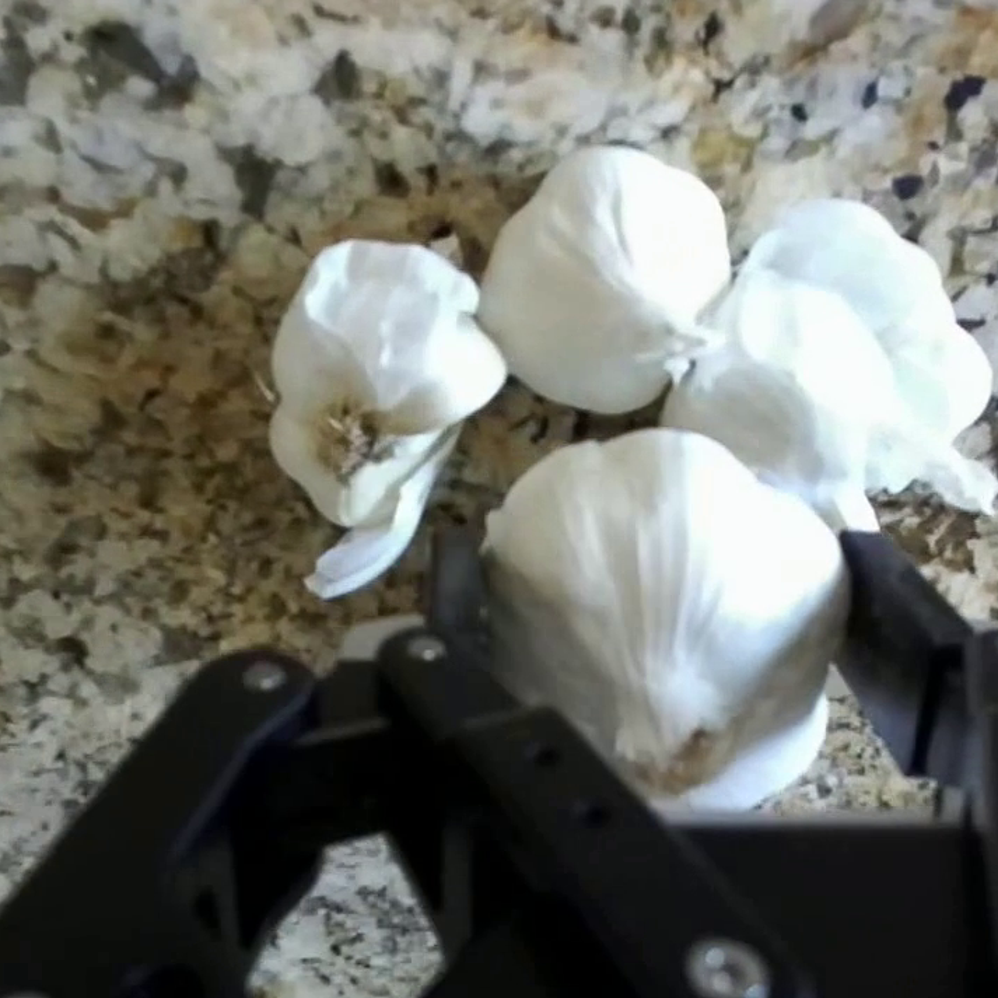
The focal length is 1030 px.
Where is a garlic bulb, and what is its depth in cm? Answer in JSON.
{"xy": [608, 268], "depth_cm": 17.9}
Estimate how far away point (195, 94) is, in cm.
19.5
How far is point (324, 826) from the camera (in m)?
0.117
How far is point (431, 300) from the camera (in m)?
0.180
